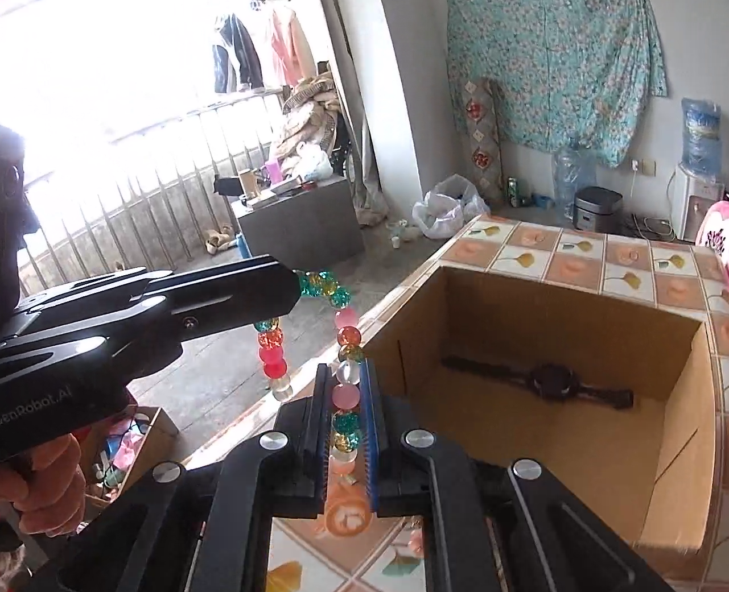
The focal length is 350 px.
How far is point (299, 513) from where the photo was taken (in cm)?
7.0

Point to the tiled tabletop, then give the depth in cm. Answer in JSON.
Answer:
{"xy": [575, 245], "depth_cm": 60.0}

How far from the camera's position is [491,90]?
1.778 m

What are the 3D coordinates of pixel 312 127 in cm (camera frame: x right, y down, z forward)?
(-30.1, -101.7, 191.5)

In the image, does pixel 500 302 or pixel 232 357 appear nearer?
pixel 500 302

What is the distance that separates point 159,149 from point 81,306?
8.183 ft

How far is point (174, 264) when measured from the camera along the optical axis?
2276 millimetres

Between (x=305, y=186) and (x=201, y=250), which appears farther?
(x=201, y=250)

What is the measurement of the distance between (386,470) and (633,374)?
39.4cm

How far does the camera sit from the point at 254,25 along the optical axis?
186.9 cm

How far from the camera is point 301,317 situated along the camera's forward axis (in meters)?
1.452

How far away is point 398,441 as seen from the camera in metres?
0.083

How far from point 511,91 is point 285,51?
1558mm

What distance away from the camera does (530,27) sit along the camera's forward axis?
1387 millimetres

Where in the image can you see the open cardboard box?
(683, 459)

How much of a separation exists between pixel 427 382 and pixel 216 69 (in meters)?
2.500

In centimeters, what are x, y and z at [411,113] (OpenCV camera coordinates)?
(26.1, -97.2, 167.8)

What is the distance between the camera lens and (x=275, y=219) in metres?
1.545

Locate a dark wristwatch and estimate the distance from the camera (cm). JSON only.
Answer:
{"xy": [546, 380], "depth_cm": 35.4}

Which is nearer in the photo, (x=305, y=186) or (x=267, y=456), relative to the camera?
(x=267, y=456)
